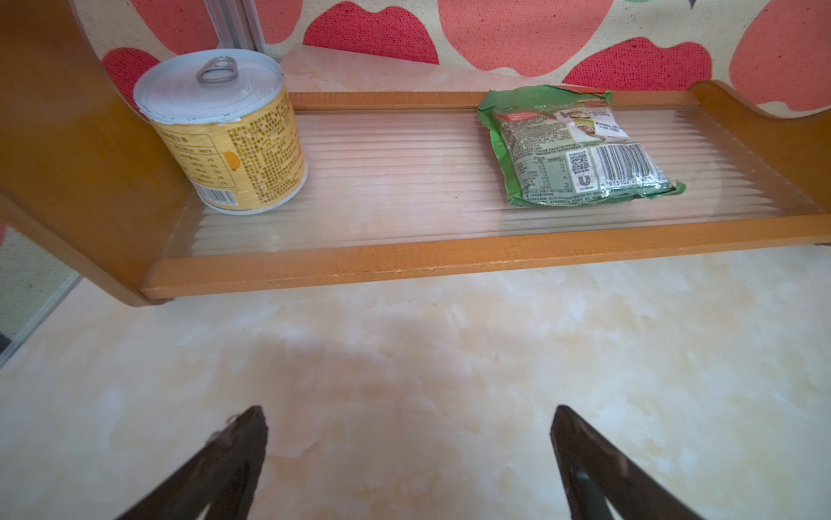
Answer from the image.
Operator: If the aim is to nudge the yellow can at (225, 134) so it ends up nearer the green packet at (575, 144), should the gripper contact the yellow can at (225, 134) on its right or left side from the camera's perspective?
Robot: left
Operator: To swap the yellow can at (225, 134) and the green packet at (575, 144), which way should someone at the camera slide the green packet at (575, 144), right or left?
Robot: left
